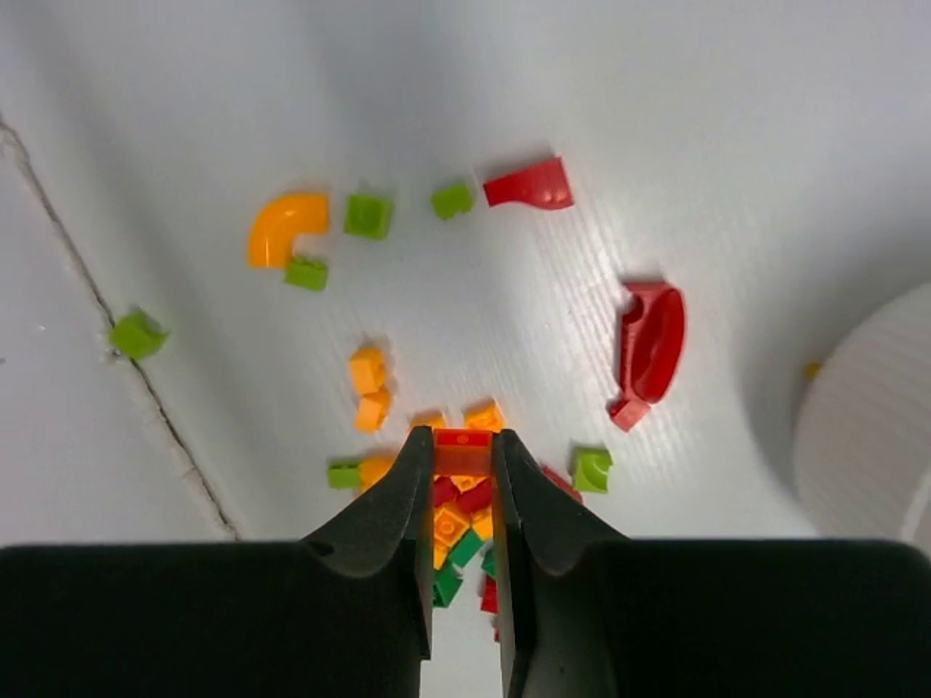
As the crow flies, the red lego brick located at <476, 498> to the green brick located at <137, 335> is 167 mm.
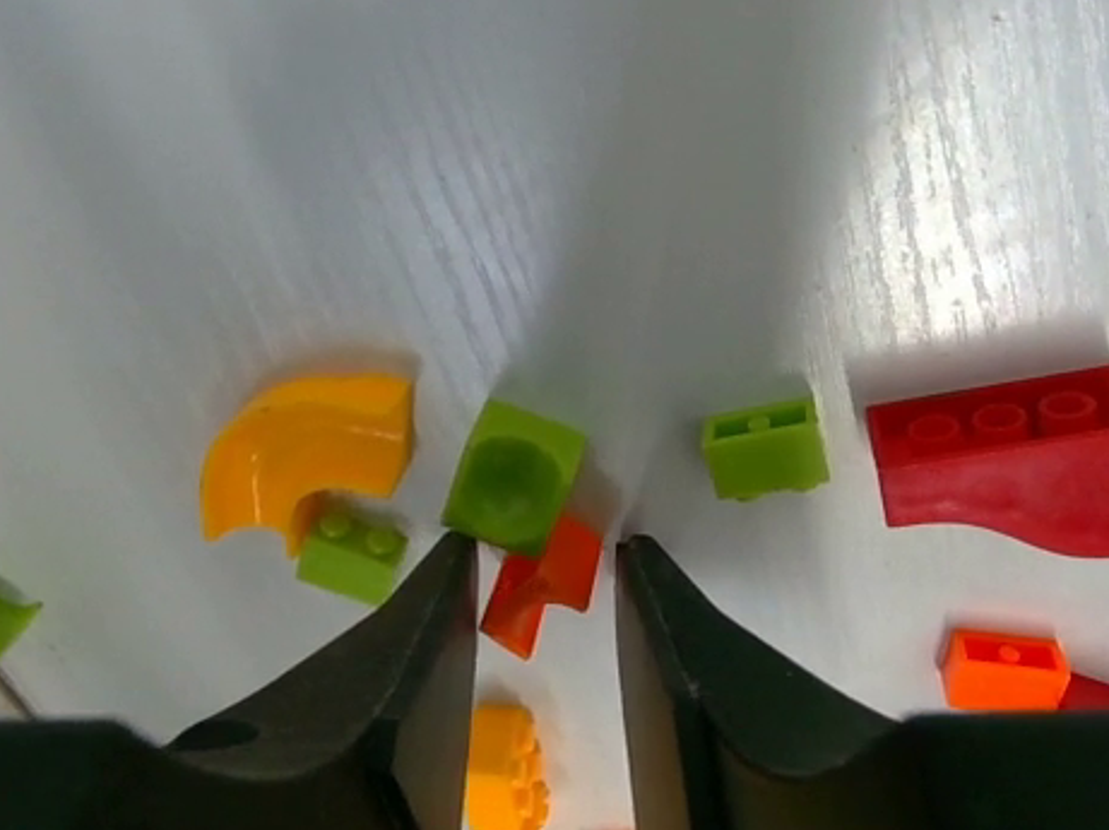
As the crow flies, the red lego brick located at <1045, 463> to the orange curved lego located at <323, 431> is 98 mm.
